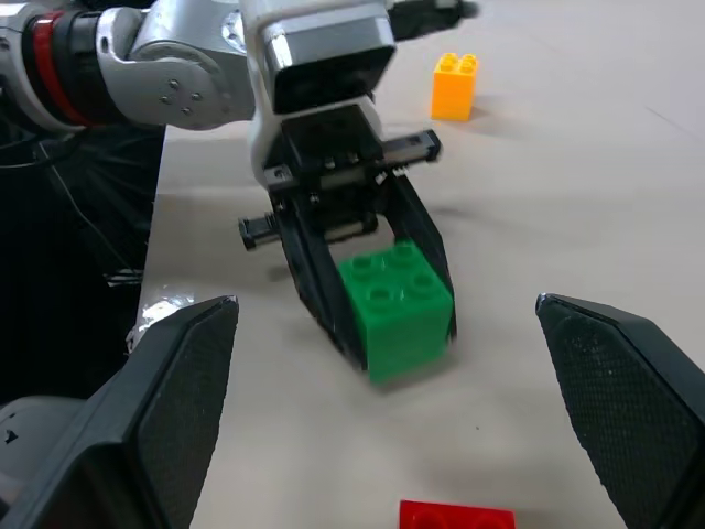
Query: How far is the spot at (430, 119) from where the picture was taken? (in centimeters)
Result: 32.4 centimeters
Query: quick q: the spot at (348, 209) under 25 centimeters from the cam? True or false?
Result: true
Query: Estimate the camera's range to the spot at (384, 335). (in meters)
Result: 0.151 meters
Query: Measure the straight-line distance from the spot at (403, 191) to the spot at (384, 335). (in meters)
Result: 0.076 meters
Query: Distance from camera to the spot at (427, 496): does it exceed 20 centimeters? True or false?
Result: false
